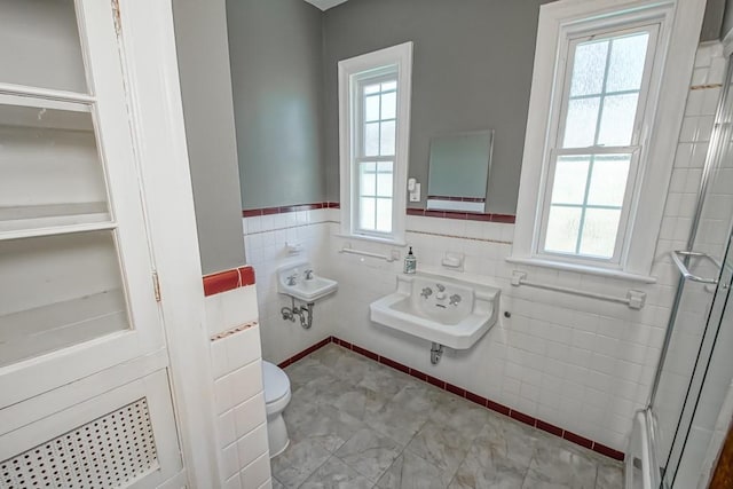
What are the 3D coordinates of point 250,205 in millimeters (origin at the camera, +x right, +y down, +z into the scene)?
(-810, -271, 2139)

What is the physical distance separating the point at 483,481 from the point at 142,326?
1798 millimetres

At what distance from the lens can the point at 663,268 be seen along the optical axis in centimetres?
150

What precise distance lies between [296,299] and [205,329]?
160 cm

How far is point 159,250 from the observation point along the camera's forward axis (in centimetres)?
81

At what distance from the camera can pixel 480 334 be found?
184 centimetres

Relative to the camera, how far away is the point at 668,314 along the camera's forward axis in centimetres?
151

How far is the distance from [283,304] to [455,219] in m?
1.48

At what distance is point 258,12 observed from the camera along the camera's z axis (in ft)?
6.57

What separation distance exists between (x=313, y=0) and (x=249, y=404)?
263 cm

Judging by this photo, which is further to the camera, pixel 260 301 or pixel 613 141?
pixel 260 301

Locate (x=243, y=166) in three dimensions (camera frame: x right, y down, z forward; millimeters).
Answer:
(-820, -518, 2043)

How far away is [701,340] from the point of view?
111cm

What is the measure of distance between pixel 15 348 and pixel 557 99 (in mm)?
2301

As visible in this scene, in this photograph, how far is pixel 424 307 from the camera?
2.18 metres

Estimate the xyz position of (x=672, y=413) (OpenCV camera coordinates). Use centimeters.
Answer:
(123, 68, 124)

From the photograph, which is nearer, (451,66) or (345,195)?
(451,66)

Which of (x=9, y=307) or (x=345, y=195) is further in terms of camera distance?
(x=345, y=195)

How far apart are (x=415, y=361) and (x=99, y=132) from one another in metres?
2.33

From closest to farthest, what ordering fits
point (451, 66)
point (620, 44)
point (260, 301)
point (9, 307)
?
point (9, 307) < point (620, 44) < point (451, 66) < point (260, 301)

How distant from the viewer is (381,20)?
2.12m

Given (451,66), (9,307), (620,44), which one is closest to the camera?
(9,307)

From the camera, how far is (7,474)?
27.5 inches
